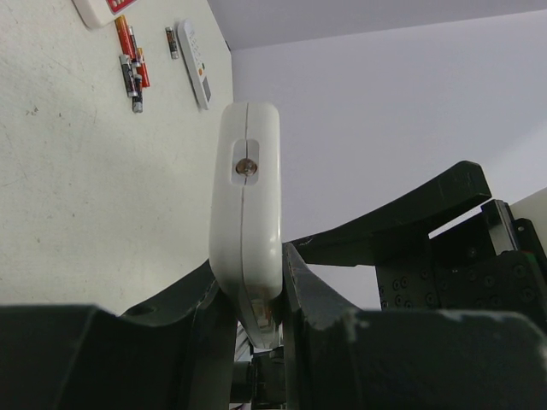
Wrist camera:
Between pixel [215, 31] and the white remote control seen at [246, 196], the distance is 80.9 centimetres.
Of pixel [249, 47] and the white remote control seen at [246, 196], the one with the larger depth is pixel [249, 47].
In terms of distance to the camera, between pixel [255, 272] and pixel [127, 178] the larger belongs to pixel [127, 178].
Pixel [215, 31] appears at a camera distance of 76.6 centimetres.
